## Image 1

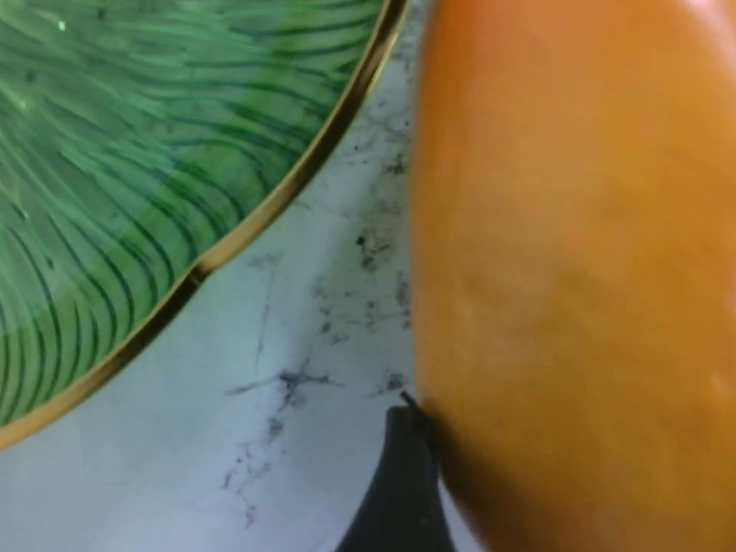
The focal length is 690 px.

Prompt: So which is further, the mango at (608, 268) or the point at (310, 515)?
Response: The point at (310, 515)

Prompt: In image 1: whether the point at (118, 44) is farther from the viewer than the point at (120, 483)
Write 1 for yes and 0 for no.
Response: 0

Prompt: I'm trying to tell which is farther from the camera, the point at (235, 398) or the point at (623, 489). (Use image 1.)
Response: The point at (235, 398)

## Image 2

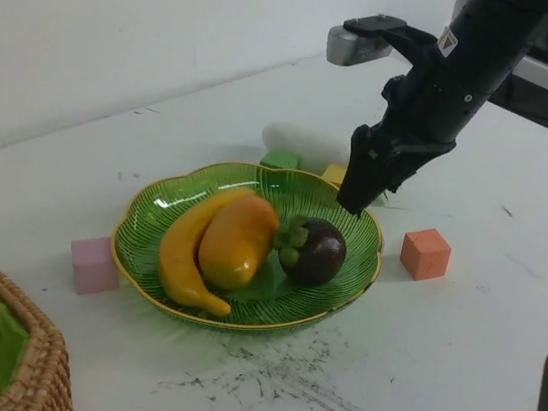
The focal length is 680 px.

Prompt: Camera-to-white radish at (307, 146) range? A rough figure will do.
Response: 77 centimetres

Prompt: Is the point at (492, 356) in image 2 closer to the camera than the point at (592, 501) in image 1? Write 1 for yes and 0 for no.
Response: 0

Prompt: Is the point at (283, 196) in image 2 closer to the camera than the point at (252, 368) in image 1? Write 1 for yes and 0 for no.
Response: 0

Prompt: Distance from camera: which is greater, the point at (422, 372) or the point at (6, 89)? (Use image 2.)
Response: The point at (6, 89)

